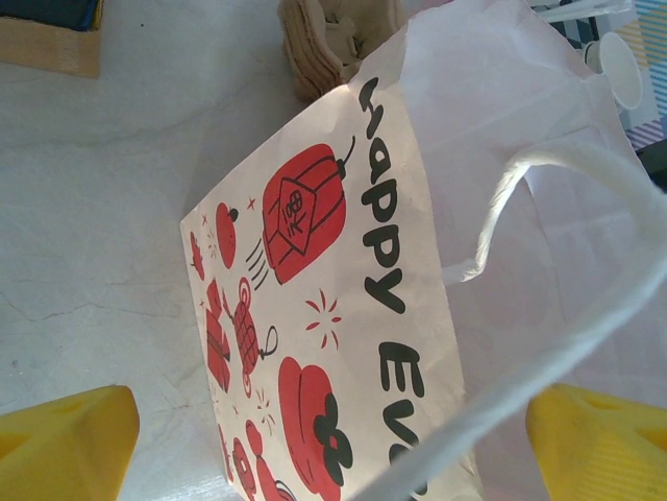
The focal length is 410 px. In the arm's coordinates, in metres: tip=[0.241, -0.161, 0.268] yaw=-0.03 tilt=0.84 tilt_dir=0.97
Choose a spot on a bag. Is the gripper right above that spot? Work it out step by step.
Bag: pixel (352, 376)
Where the gripper would land: (152, 365)
Error right in the image ~ 0.027 m
Error up in the image ~ 0.004 m
Image right, in the arm's axes = (cos(yaw), sin(yaw)) = (cos(-0.03), sin(-0.03)) = (1.000, -0.030)
Image up, in the arm's axes = (-sin(yaw), cos(yaw)) = (0.030, 1.000)
Move = error right * image right + error up * image up = 0.027 * (1.000, -0.030) + 0.004 * (0.030, 1.000) = (0.027, 0.003) m
Target = tip + move = (0.241, -0.161) + (0.027, 0.003) = (0.268, -0.158) m
Distance to move = sqrt(0.027**2 + 0.003**2) = 0.027 m
Lined up (within 0.02 m)? 0.027 >= 0.02, so no
